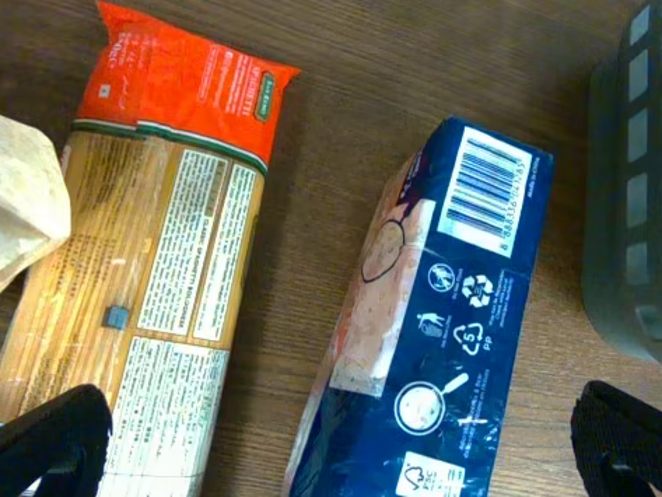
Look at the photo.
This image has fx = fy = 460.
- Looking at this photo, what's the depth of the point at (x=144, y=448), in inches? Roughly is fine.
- ~7 inches
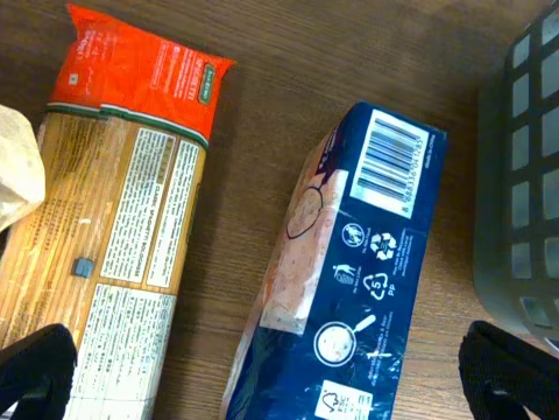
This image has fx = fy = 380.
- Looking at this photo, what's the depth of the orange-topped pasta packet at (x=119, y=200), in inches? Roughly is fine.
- ~7 inches
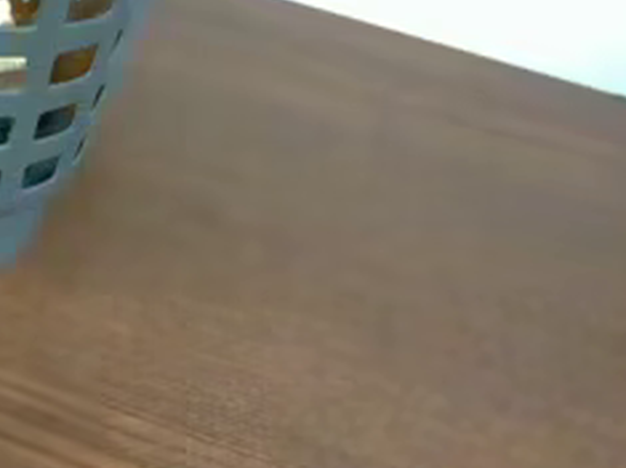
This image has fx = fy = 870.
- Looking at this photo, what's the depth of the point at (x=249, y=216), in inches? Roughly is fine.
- ~16 inches
